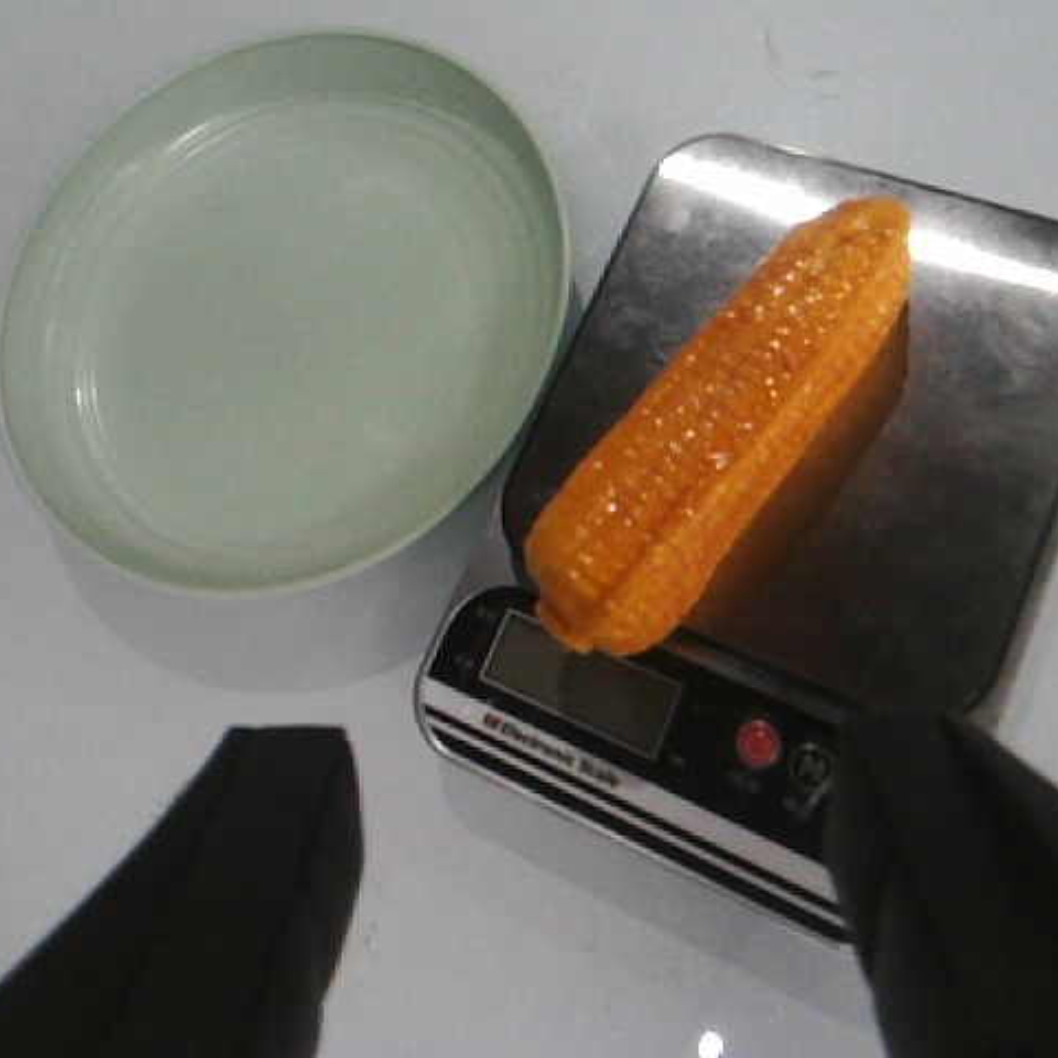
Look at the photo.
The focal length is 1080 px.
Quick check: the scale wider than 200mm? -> no
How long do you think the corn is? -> Approximately 136mm.
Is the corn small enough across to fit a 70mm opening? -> yes
